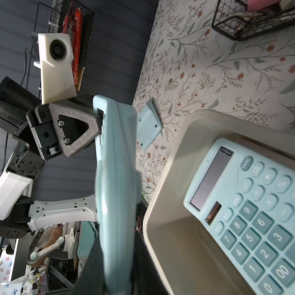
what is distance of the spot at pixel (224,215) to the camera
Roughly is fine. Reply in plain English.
Relative to the camera, the spot at pixel (224,215) sits at a depth of 0.22 m.
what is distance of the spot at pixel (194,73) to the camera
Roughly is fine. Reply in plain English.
Relative to the camera, the spot at pixel (194,73) sits at a depth of 0.45 m.
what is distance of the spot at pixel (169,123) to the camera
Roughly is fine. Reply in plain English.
Relative to the camera, the spot at pixel (169,123) sits at a depth of 0.51 m.
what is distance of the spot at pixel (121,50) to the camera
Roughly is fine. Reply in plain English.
Relative to the camera, the spot at pixel (121,50) sits at a depth of 0.69 m.
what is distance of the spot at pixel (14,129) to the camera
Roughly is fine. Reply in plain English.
Relative to the camera, the spot at pixel (14,129) sits at a depth of 0.23 m.
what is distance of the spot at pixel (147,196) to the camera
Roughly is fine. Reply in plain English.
Relative to the camera, the spot at pixel (147,196) sits at a depth of 0.55 m.
